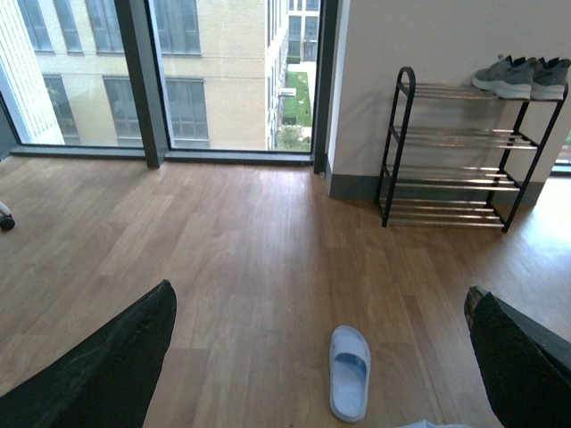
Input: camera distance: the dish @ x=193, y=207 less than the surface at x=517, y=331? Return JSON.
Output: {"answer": null}
Input: Give a pixel on any sneakers, and its distance along the optical axis in millimeters. Return JSON.
Output: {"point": [522, 76], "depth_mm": 942}
